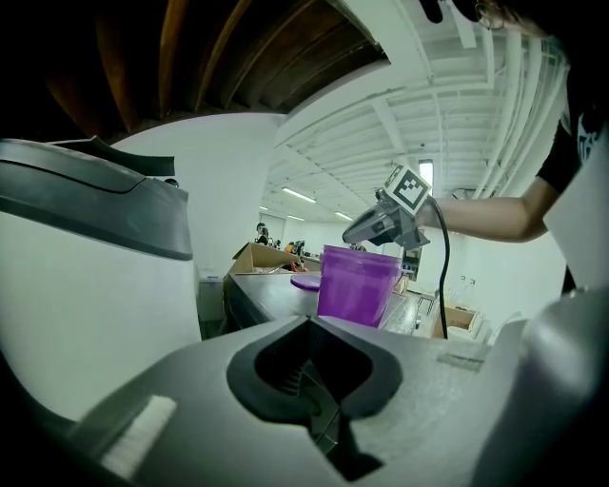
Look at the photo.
What's the depth of the spot at column 403, row 328 in this frame?
=> I'd estimate 28 centimeters.
Is the spot at column 270, row 200 farther from the camera than the spot at column 335, row 256?
=> yes
What's the spatial distance between the spot at column 335, row 256 and the spot at column 298, row 232?
=> Just about 518 centimeters.
Give the range difference of the spot at column 274, row 120 relative to the spot at column 204, row 158.
=> 37 centimeters.
How far into the scene is the spot at column 298, row 232, counting from the camera?
=> 539 centimeters.
Straight-line distance, the spot at column 270, row 200 to the spot at column 403, row 328?
=> The distance is about 491 centimeters.
